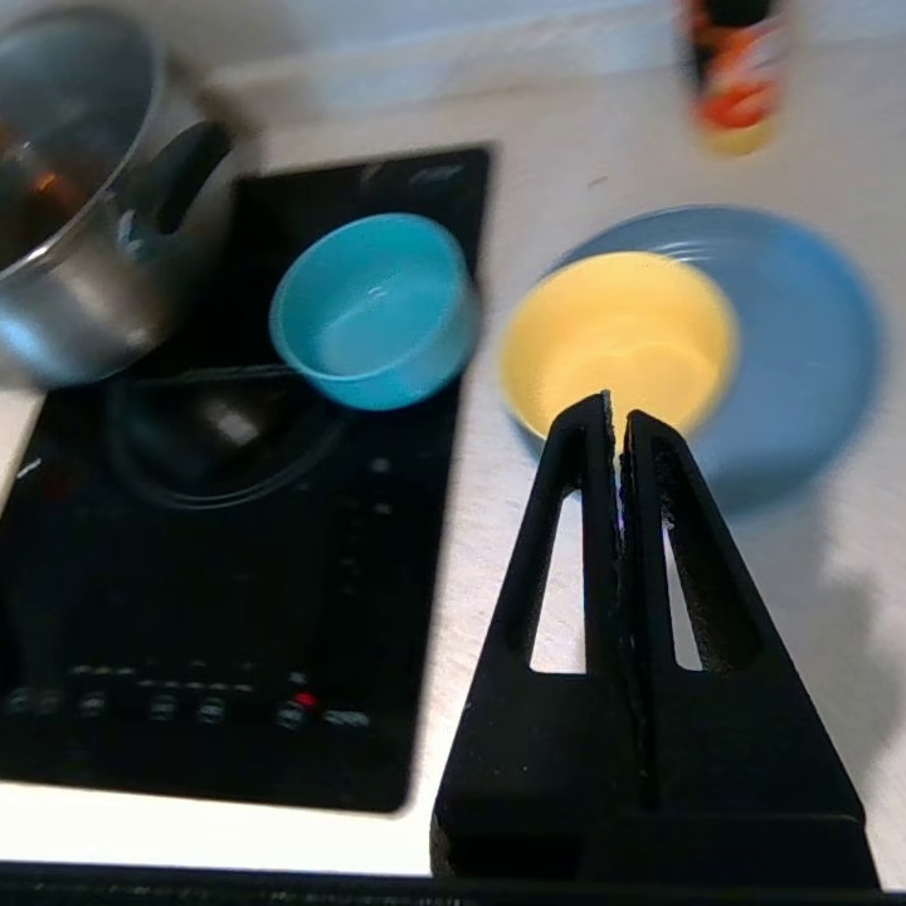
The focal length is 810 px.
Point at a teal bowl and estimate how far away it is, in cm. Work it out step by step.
Location: (373, 310)
Opposite edges: (275, 345), (471, 286)
Size in pixels = √((471 − 275)² + (345 − 286)²) = 205 px
True size ≈ 11.6 cm
Distance = focal length × true size ÷ size in pixels = 810 × 11.6 ÷ 205 = 45.8 cm
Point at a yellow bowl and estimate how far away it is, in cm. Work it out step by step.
Location: (624, 329)
Opposite edges: (503, 345), (738, 345)
Size in pixels = 738 − 503 = 235 px
True size ≈ 12.1 cm
Distance = focal length × true size ÷ size in pixels = 810 × 12.1 ÷ 235 = 41.7 cm
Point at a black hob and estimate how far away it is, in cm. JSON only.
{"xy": [205, 576], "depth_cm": 45.8}
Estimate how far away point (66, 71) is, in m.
0.528
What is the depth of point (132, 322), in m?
0.486
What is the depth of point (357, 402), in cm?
45.6
